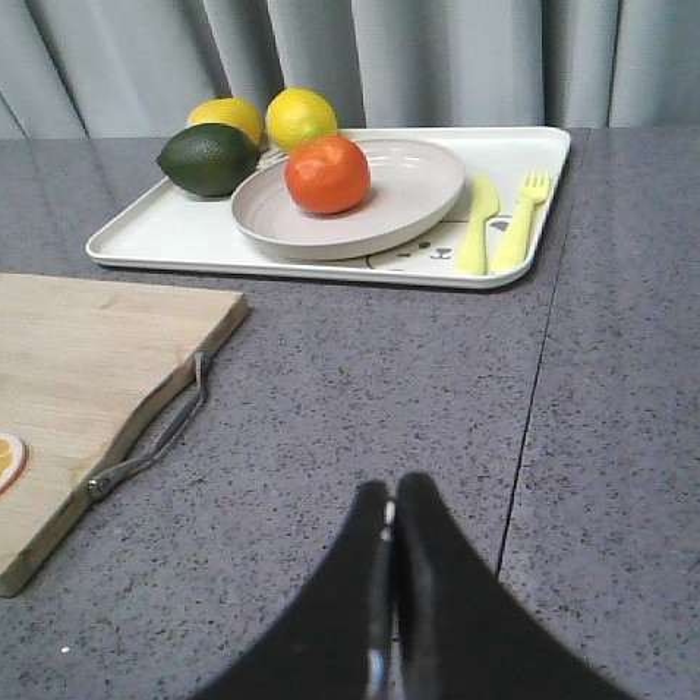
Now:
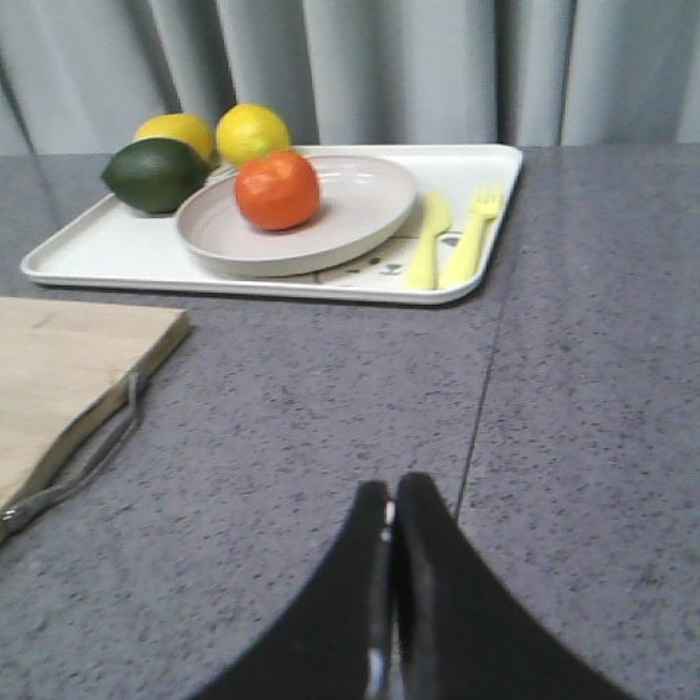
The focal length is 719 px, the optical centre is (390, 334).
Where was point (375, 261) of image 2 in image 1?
[425, 245]
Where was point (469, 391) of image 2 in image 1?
[521, 375]
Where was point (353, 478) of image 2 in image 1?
[411, 457]
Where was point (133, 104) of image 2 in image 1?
[184, 88]
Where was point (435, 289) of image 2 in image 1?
[486, 273]
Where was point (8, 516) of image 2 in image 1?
[91, 485]
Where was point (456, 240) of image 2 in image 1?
[505, 224]
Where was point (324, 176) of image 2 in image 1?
[372, 160]
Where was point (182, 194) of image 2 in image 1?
[235, 178]
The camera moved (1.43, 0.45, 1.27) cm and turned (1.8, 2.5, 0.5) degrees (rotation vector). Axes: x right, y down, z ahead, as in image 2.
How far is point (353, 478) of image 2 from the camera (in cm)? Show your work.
Match in image 1: (411, 457)
Lens distortion: small
Corrected for the turn = (411, 457) rotated by (-1.8, -2.5, -0.5) degrees = (381, 480)
Shift in x = 381 - 353 = 28 px
Pixels from centre = 381 - 390 = -9 px
Depth = (focal length * move right - pixels from centre * move ahead) / shift = (719 * 1.43 - (-9) * 1.27) / 28 = (1028.17 - (-11.43)) / 28 = 1039.6 / 28 = 37.1 cm
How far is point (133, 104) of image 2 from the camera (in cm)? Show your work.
Match in image 1: (184, 88)
Lens distortion: small
Corrected for the turn = (184, 88) rotated by (-1.8, -2.5, -0.5) degrees = (150, 112)
Shift in x = 150 - 133 = 17 px
Pixels from centre = 150 - 390 = -240 px
Depth = (focal length * move right - pixels from centre * move ahead) / shift = (719 * 1.43 - (-240) * 1.27) / 17 = (1028.17 - (-304.8)) / 17 = 1332.97 / 17 = 78.4 cm
